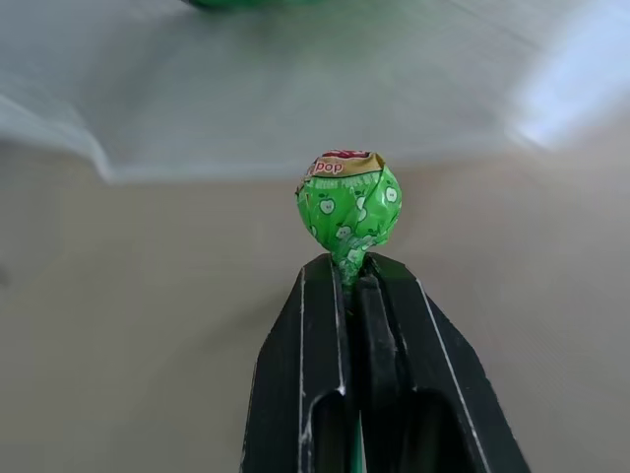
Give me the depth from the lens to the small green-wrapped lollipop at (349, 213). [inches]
3.3 in
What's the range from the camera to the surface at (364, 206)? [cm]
8.5 cm
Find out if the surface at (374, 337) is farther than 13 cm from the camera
No
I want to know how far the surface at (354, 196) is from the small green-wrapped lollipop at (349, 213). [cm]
0.4 cm
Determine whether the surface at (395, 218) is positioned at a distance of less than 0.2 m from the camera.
Yes
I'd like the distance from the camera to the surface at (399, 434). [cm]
6.0 cm
